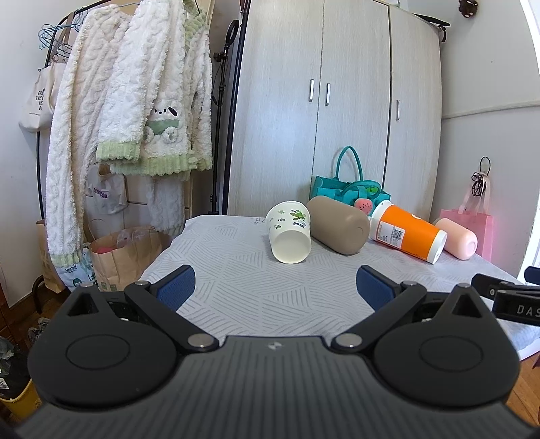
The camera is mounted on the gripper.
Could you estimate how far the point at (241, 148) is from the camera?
38.9 in
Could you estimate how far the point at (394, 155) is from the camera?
41.9 in
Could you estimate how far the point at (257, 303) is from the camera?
9.2 in
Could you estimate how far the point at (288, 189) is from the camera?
41.2 in
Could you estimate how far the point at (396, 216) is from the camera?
15.9 in
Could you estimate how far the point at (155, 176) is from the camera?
35.4 in
